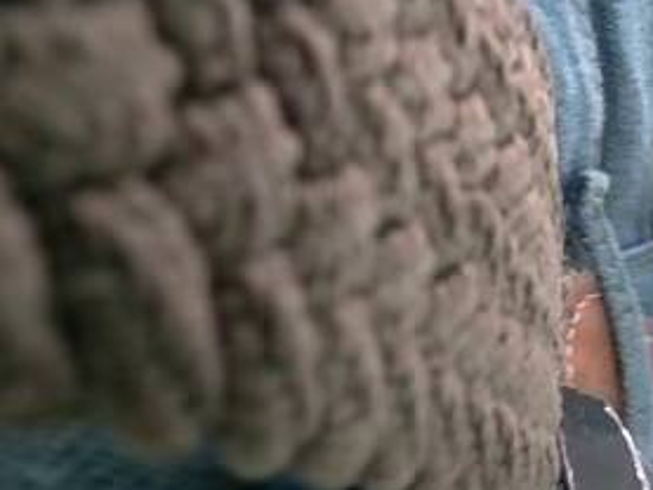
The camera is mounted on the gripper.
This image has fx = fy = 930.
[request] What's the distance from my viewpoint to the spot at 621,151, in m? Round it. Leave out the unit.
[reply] 0.14
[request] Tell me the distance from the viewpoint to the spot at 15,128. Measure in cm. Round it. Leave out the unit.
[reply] 5
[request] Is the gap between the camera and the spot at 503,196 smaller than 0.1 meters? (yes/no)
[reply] Yes.
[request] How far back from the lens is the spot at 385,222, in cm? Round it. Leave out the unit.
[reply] 6
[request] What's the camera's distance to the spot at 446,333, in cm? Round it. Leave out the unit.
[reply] 6
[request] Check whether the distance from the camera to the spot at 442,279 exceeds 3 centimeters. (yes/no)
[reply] Yes.
